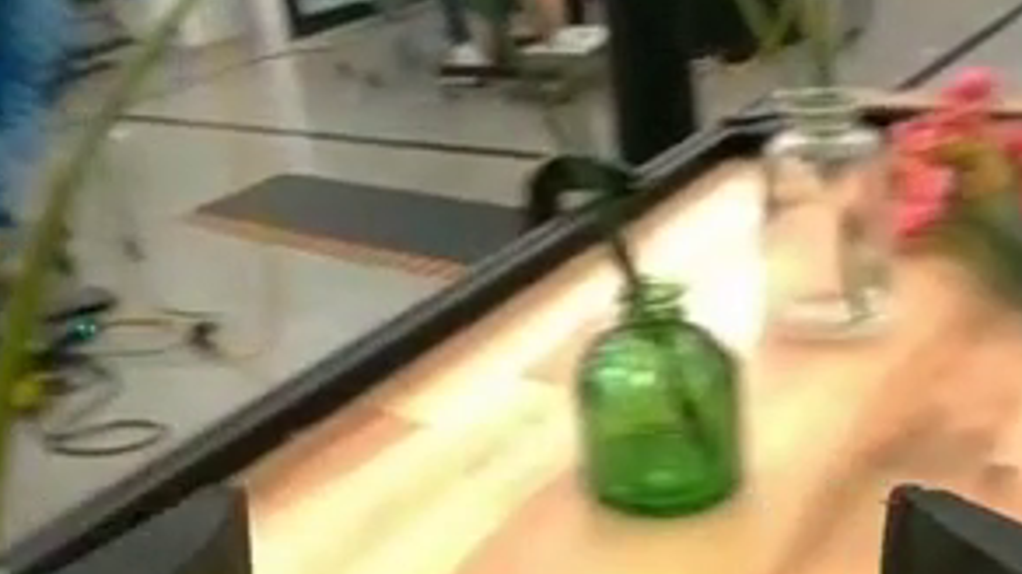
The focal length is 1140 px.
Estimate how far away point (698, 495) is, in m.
0.423
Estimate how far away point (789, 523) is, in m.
0.411
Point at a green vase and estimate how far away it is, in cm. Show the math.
Location: (663, 407)
Edges: (659, 285), (659, 516)
Span in pixels = 516 − 285 = 231 px
Actual span ≈ 8.6 cm
Distance = focal length × actual span ÷ span in pixels = 1140 × 8.6 ÷ 231 = 42.4 cm
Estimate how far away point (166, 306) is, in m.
3.071
